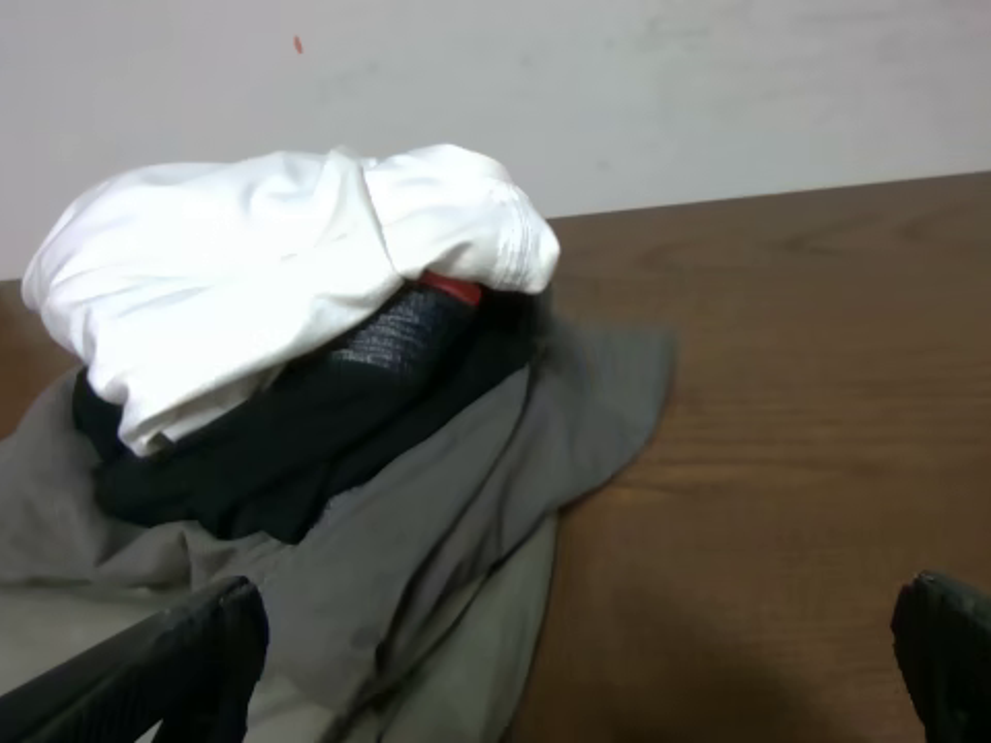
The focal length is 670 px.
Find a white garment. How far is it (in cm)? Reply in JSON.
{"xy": [271, 256], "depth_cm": 25.4}
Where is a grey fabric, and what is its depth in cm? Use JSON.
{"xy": [395, 601], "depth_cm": 21.3}
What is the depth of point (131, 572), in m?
0.236
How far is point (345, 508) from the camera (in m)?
0.233
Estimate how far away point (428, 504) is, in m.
0.241
